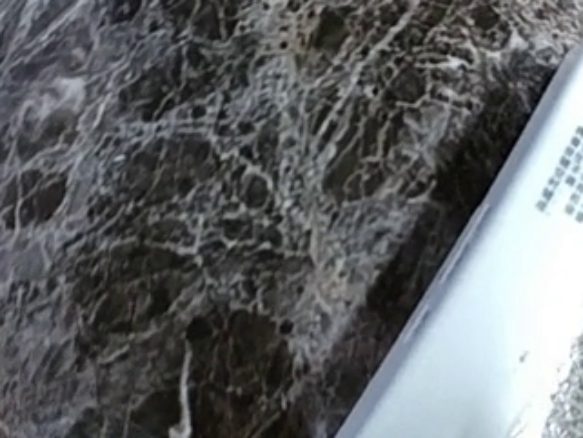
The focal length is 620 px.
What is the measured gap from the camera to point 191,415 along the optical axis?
14.3 cm

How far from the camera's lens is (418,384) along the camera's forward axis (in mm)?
121

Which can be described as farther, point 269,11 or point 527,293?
point 269,11

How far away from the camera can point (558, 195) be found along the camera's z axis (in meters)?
0.13

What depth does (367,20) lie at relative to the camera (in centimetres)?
16.0

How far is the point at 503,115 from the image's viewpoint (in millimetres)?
157

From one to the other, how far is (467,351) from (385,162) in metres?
0.05

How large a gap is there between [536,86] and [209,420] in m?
0.12

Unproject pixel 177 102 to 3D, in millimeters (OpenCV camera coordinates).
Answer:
(-29, -29, 155)

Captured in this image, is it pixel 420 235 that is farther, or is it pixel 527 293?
pixel 420 235

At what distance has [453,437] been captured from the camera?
11.9cm

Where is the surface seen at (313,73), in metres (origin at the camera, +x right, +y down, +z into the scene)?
(0.005, -0.037, 0.157)

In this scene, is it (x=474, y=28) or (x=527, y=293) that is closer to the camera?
(x=527, y=293)

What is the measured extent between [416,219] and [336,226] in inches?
0.79

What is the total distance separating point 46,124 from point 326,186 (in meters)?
0.07

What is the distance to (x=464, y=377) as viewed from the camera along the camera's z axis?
121 millimetres

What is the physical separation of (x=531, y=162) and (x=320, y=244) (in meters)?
0.05

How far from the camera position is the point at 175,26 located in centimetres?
15.9

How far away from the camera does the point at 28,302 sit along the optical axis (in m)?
0.15

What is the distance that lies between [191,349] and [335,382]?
0.114ft

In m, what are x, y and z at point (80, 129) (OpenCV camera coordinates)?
(-0.054, -0.022, 0.153)
